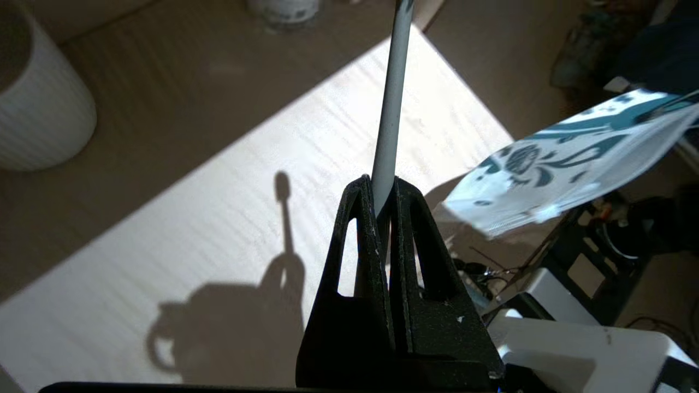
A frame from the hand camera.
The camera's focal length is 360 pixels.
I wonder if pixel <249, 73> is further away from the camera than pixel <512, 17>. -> Nope.
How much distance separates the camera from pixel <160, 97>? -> 30.6 centimetres.
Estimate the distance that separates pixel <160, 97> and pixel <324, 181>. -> 16.0 centimetres.
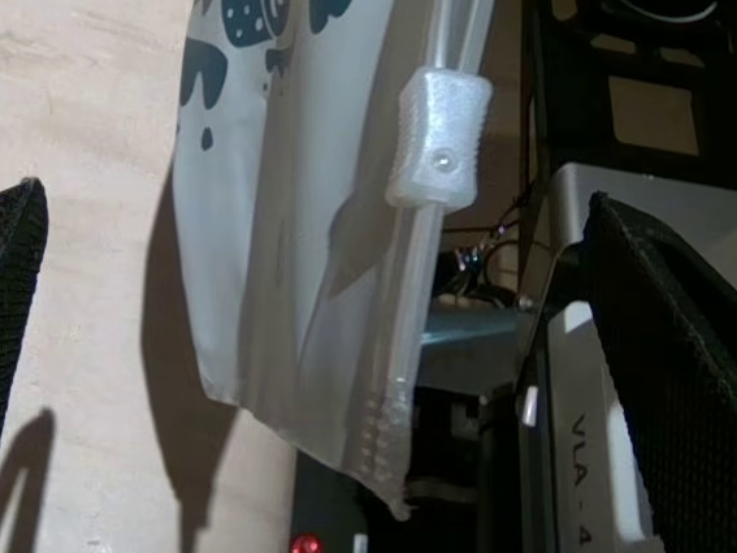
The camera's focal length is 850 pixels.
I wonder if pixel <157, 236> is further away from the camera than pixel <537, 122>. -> Nope.
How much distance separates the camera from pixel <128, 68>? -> 27.7 centimetres.
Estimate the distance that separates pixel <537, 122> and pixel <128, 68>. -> 31.1 centimetres.
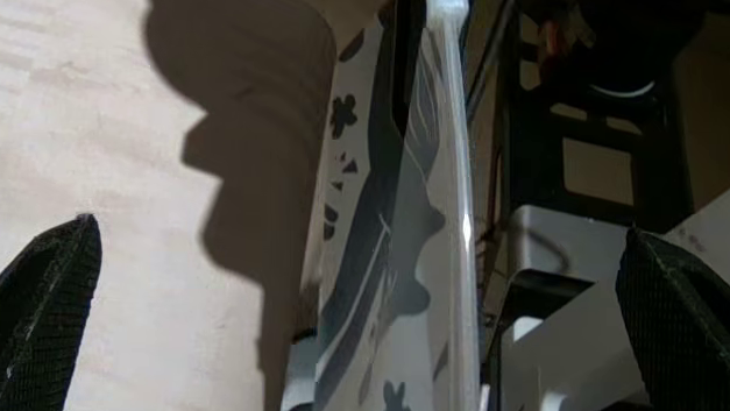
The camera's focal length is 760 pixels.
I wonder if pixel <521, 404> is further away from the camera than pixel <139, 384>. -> Yep.
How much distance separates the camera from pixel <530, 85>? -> 61.7 centimetres.
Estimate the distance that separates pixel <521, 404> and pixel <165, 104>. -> 27.8 centimetres.
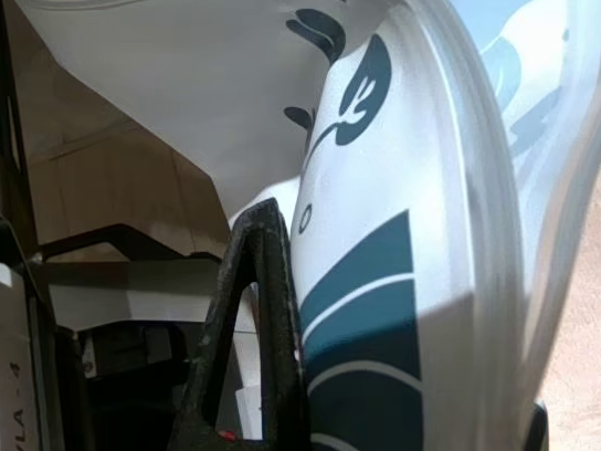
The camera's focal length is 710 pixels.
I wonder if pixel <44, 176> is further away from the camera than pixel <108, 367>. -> Yep.
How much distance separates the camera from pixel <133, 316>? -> 82.2 centimetres.
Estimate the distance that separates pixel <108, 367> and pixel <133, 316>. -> 8.1 centimetres.
